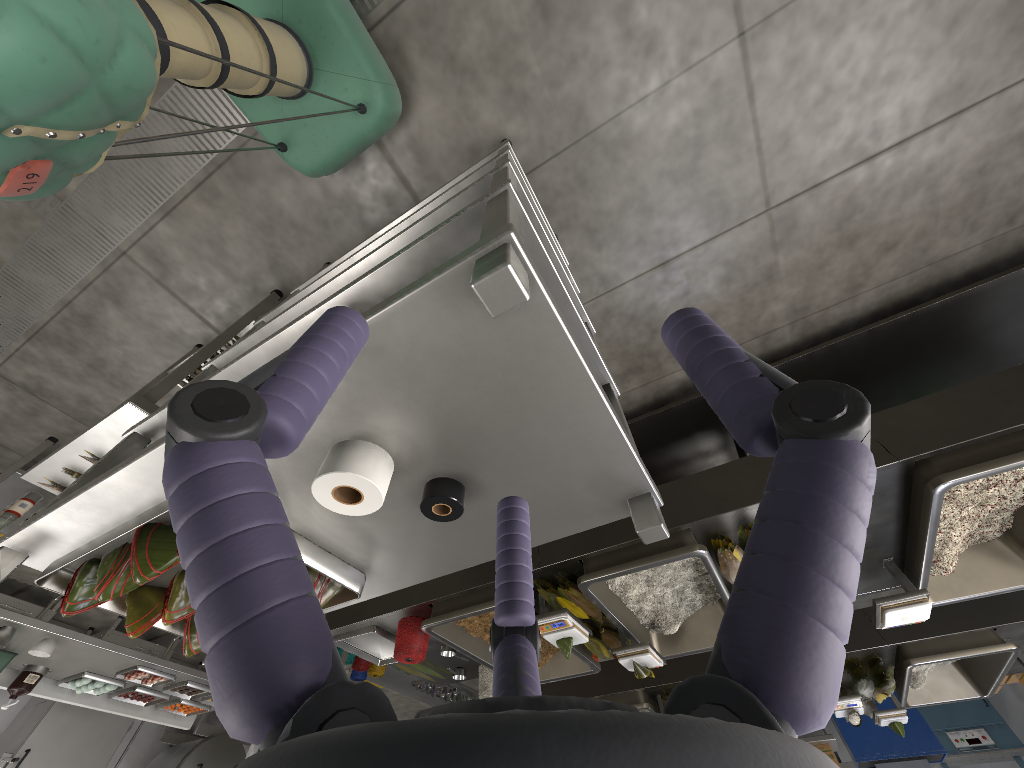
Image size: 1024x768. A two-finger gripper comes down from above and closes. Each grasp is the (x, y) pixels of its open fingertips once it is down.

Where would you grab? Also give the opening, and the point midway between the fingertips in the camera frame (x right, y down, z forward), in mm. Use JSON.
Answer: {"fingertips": [[470, 293], [532, 259]], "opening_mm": 58, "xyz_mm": [-9, -88, 306]}

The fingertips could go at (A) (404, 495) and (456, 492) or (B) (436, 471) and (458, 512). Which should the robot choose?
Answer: B

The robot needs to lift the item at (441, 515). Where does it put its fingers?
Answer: [[415, 489], [473, 496]]

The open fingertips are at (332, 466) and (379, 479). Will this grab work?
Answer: No

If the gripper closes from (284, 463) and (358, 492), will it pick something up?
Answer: No

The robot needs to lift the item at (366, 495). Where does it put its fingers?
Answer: [[317, 461], [393, 484]]

